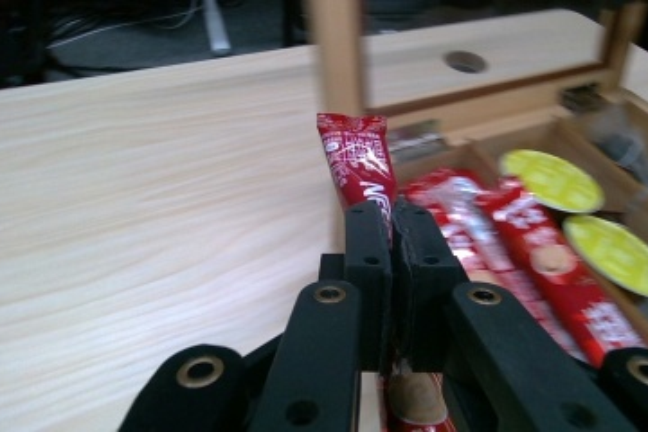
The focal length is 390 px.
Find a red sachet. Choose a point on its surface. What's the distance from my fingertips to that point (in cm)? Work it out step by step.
Where the fingertips would meet: at (386, 242), depth ≈ 11.4 cm
Red sachet: at (357, 162), depth ≈ 11.7 cm
Ahead = object depth - fingertip depth = 11.7 - 11.4 = 0.3 cm
Right of the fingertips ≈ -0.8 cm
Down from the fingertips ≈ -2.3 cm
Straight-line distance = sqrt(ahead^2 + right^2 + down^2) = sqrt(0.3^2 + (-0.8)^2 + (-2.3)^2) = 2.5 cm
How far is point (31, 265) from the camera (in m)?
0.237
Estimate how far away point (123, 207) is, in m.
0.270
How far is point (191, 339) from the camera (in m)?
0.215
